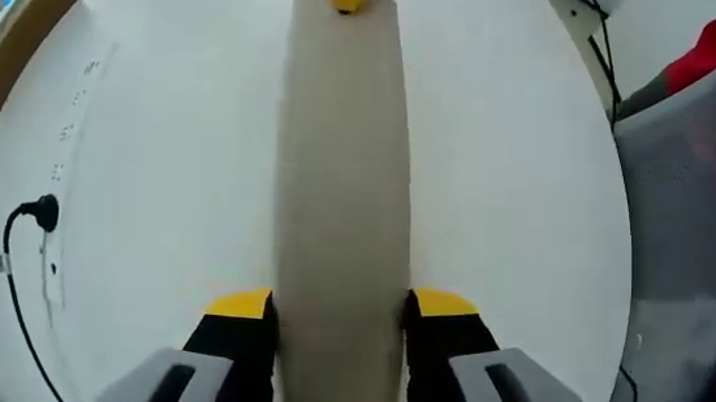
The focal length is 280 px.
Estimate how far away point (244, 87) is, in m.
0.191
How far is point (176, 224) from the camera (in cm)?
15.6
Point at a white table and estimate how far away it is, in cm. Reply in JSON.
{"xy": [152, 163], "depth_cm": 16.8}
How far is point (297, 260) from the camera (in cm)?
9.3
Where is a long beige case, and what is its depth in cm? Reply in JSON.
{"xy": [341, 228], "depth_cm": 9.6}
